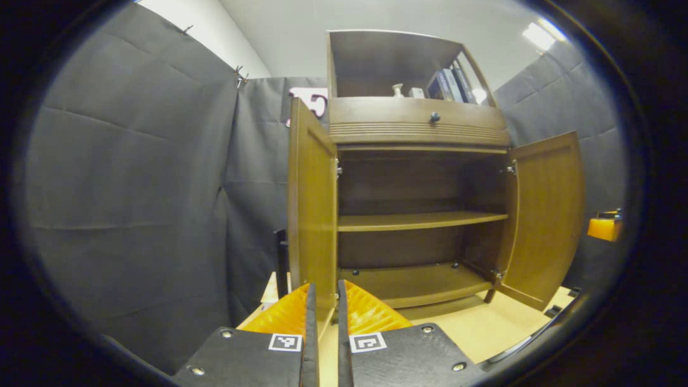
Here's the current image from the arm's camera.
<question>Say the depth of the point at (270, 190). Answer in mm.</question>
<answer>1118 millimetres</answer>
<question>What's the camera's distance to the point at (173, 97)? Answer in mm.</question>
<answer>603 millimetres</answer>
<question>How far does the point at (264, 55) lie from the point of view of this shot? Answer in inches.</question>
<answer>80.7 inches</answer>
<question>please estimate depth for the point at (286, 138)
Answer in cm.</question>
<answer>118.1 centimetres</answer>
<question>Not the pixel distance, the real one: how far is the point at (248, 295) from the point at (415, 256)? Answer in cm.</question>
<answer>104.8 centimetres</answer>
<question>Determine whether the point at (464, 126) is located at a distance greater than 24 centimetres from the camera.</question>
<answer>yep</answer>
